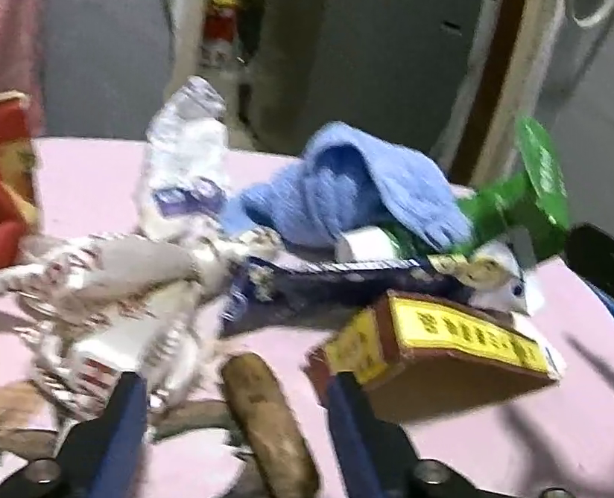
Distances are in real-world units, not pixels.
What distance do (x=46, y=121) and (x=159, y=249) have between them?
643mm

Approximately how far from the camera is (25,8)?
412 millimetres

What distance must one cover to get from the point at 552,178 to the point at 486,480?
0.14m

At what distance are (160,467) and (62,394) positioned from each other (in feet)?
0.14

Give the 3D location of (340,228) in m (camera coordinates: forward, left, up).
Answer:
(0.232, -0.017, 0.011)

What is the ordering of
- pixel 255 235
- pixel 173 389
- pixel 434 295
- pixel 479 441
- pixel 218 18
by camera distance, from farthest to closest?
pixel 218 18
pixel 255 235
pixel 434 295
pixel 479 441
pixel 173 389

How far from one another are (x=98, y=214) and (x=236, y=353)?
125 millimetres

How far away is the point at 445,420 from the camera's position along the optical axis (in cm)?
17.6

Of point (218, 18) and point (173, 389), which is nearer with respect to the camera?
point (173, 389)

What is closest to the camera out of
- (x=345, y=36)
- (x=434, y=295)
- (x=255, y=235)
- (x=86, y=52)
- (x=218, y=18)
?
(x=434, y=295)

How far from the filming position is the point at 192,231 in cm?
22.0

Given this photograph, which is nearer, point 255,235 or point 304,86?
point 255,235

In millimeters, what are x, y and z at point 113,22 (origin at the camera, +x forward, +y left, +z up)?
(603, 286, 359)

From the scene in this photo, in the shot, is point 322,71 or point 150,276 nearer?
point 150,276

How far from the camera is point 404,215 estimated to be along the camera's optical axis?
221 millimetres

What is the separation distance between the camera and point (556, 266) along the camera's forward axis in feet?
1.07

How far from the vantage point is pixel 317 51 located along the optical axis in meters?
1.09

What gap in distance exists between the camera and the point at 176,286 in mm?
180

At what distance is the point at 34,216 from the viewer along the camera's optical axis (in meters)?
0.18

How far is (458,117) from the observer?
4.222ft

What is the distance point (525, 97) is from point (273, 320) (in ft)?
3.09

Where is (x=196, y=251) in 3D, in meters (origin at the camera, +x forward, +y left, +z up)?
(0.195, 0.048, -0.001)

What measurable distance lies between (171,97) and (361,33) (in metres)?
0.62
